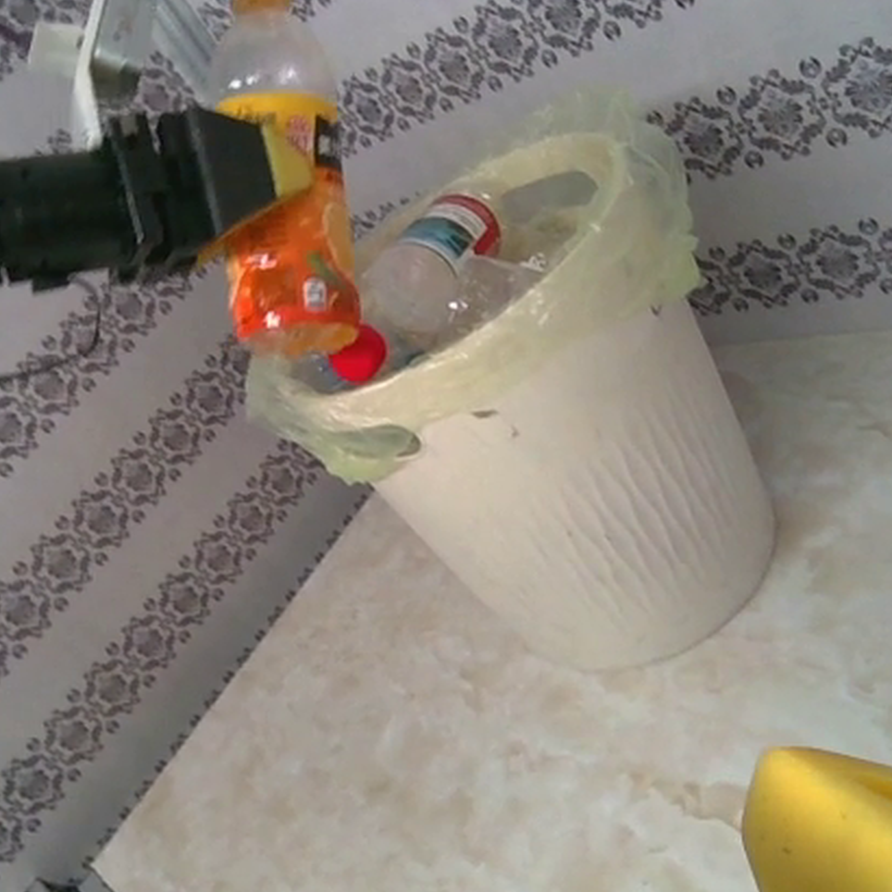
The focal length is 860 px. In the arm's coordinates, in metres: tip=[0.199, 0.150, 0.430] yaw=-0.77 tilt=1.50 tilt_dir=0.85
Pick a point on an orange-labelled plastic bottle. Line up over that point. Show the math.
Orange-labelled plastic bottle: pixel (303, 281)
Going straight down, the gripper lands: below the picture
Error right in the picture ≈ -0.042 m
Error up in the picture ≈ 0.351 m
Picture right, in the arm's axes = (cos(yaw), sin(yaw)) = (cos(-0.77), sin(-0.77)) = (0.718, -0.696)
Picture up, in the arm's axes = (-sin(yaw), cos(yaw)) = (0.696, 0.718)
Move = error right × picture right + error up × picture up = -0.042 × (0.718, -0.696) + 0.351 × (0.696, 0.718) = (0.214, 0.281) m
Target = tip + move = (0.199, 0.150) + (0.214, 0.281) = (0.413, 0.431) m
Length of the move = √(0.214² + 0.281²) = 0.353 m
Lined up already (within 0.02 m)? 0.353 ≥ 0.02, so no
